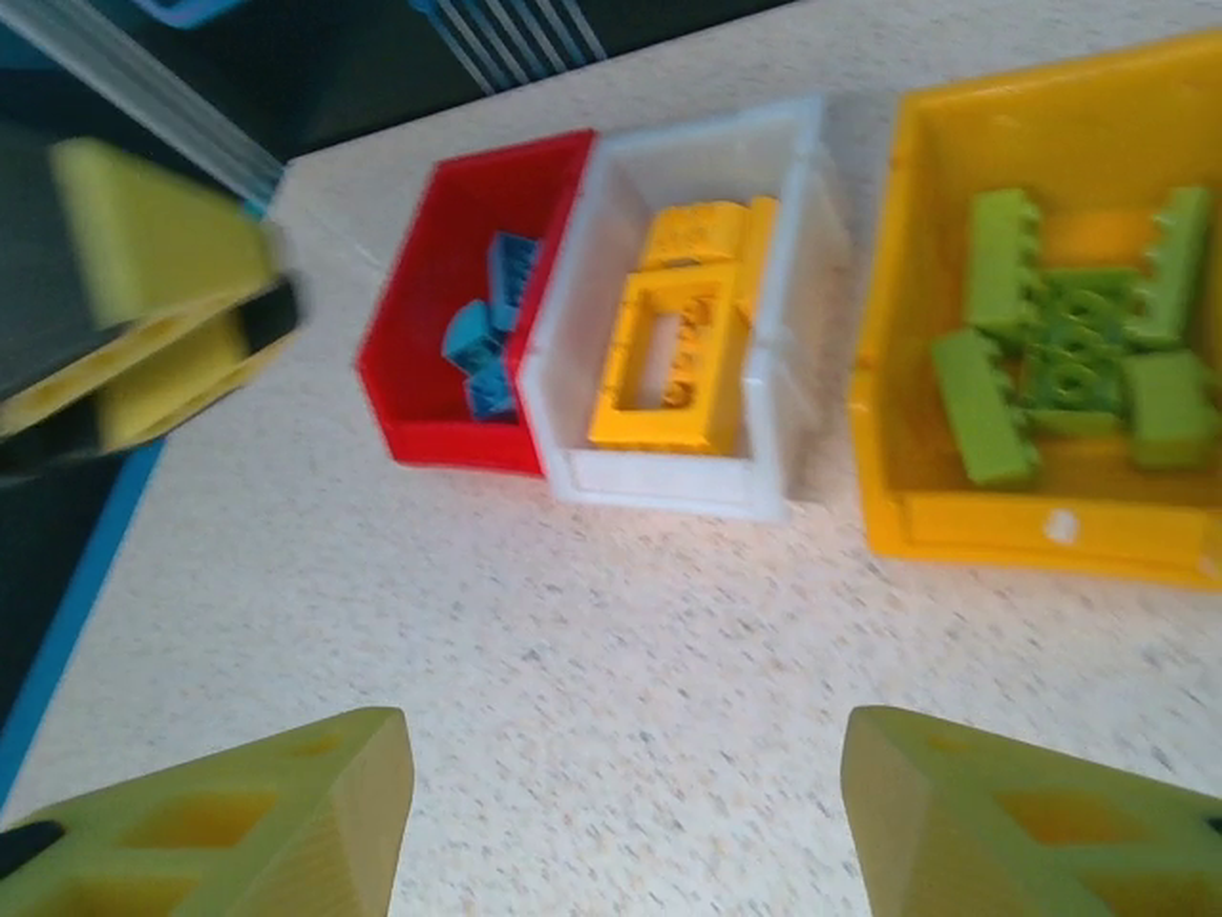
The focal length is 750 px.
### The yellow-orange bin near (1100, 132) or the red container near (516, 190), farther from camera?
The red container

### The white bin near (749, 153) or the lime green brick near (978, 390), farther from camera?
The white bin

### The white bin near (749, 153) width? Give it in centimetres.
~12.5cm

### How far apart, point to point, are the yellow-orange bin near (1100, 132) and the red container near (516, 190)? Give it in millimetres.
~294mm

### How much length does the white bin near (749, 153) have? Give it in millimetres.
~184mm

